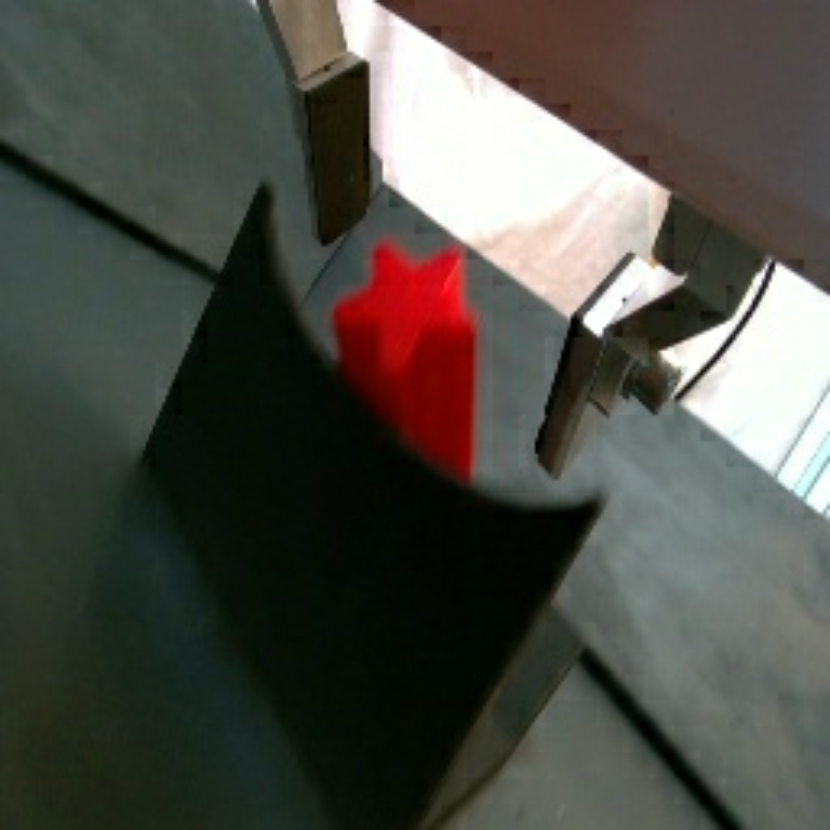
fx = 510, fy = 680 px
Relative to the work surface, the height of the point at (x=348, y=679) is 18 mm.
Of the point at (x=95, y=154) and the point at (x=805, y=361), the point at (x=805, y=361) is higher.
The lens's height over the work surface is 79 mm.
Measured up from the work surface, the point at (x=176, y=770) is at 0 mm.
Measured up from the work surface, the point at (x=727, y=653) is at 51 mm.
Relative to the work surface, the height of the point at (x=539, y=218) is 215 mm.
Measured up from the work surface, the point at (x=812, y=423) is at 201 mm.
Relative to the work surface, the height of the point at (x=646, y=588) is 46 mm.
